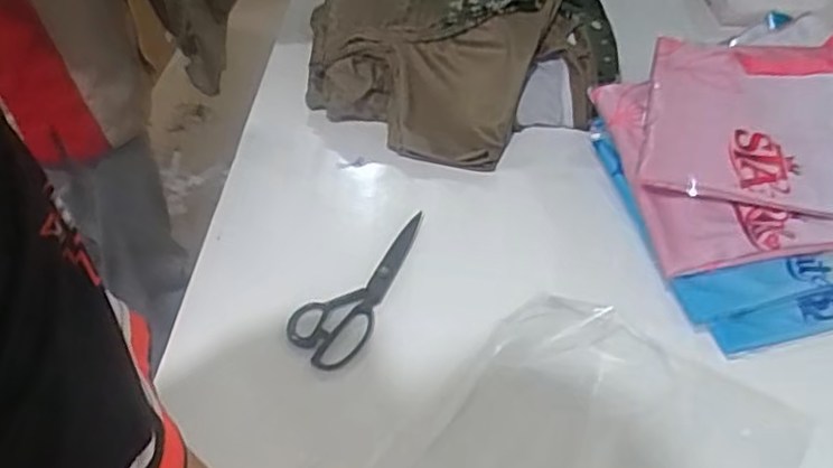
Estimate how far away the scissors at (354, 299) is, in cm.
73.8
